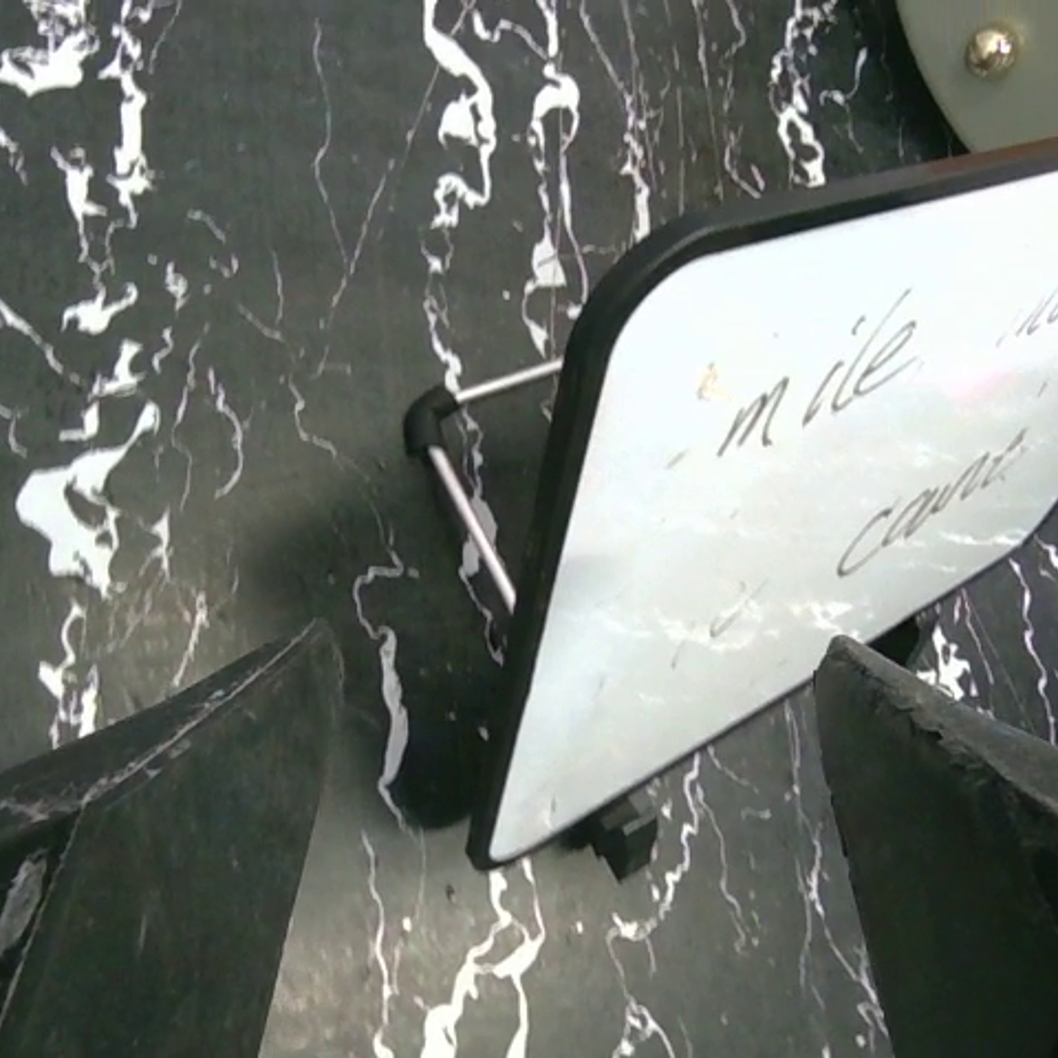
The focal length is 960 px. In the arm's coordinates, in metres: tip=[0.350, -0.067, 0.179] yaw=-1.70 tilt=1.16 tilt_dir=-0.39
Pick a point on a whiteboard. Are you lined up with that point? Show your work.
Whiteboard: pixel (871, 347)
Spot straight below the gripper: (306, 701)
Offset right in the image ≈ 0.070 m
Offset up in the image ≈ 0.068 m
Image right, in the arm's axes = (cos(yaw), sin(yaw)) = (cos(-1.70), sin(-1.70)) = (-0.129, -0.992)
Image up, in the arm's axes = (-sin(yaw), cos(yaw)) = (0.992, -0.129)
Move = offset right · image right + offset up · image up = 0.070 · (-0.129, -0.992) + 0.068 · (0.992, -0.129) = (0.058, -0.078) m
Goal = tip + move = (0.350, -0.067) + (0.058, -0.078) = (0.408, -0.145) m
Distance to move = √(0.058² + (-0.078)²) = 0.097 m
Lined up (within 0.02 m)? 0.097 ≥ 0.02, so no
